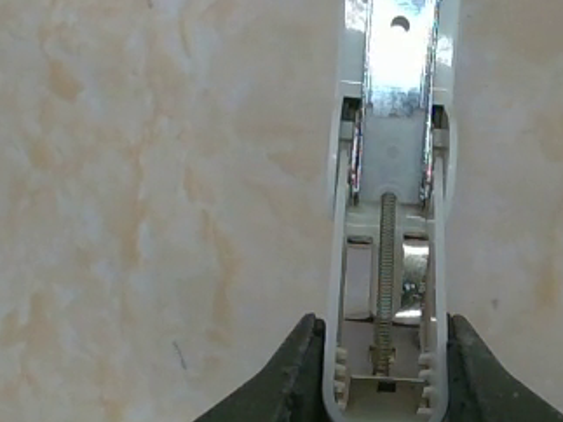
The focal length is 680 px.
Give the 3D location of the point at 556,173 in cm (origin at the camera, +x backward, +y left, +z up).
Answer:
(-20.2, -8.5, 1.2)

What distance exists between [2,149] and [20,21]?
0.060 metres

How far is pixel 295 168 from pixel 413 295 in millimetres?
126

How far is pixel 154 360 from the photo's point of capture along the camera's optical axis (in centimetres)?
31.4

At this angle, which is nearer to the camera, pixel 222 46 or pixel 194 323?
pixel 222 46

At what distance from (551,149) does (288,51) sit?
99mm

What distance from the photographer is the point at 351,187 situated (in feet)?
0.475

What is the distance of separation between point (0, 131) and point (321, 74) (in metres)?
0.174

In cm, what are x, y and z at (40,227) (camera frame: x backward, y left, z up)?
(-33.8, 11.1, -0.8)

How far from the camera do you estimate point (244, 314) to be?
28.0 cm

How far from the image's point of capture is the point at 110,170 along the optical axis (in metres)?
0.306

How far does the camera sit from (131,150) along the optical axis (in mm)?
297

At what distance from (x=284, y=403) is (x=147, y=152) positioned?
0.210 metres

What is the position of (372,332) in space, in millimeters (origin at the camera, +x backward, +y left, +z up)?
(-131, -18, -24)

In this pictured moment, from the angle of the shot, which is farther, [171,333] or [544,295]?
[171,333]

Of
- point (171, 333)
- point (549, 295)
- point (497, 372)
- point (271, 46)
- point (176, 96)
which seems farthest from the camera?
point (171, 333)

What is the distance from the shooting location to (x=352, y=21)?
149 millimetres

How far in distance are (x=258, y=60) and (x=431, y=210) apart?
0.132m

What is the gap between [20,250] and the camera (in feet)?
1.146

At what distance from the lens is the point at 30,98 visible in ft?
1.064

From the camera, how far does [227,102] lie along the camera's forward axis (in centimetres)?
26.6

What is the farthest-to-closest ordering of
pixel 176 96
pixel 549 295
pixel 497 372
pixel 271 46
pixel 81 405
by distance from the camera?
pixel 81 405
pixel 176 96
pixel 271 46
pixel 549 295
pixel 497 372

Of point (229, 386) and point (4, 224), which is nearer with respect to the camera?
point (229, 386)
